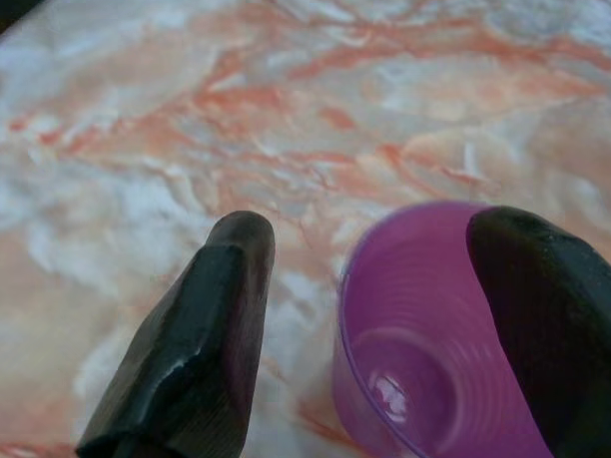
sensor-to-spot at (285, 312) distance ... 19 centimeters
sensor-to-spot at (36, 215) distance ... 20 centimeters
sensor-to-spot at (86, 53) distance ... 28 centimeters
